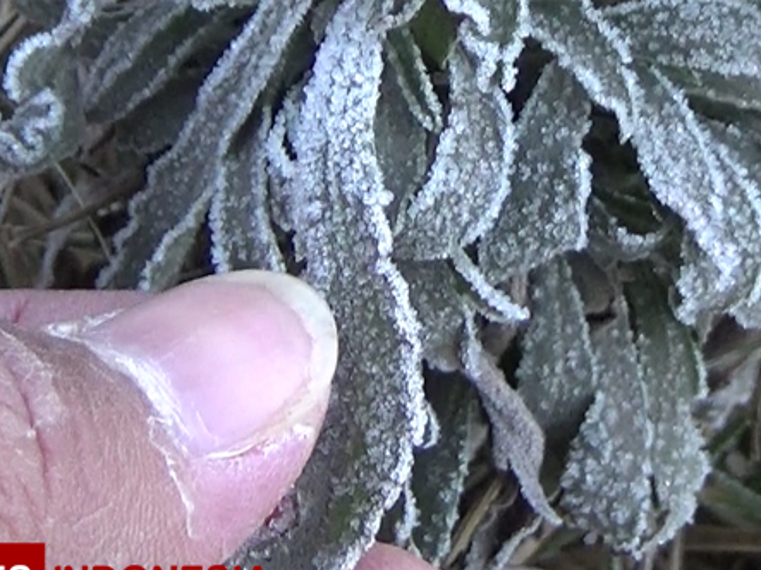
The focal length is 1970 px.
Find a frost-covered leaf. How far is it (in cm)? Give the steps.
Location: (638, 426)
Edges: (627, 550), (655, 278)
Size in pixels = sqrt((655 - 627)**2 + (550 - 278)**2) = 273 px
True size ~ 2.5 cm
Distance from the camera = focal length * true size / size in pixels = 1970 * 2.5 / 273 = 18.0 cm
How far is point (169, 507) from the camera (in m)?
0.151
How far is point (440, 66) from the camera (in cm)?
16.9
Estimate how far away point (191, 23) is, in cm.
17.4
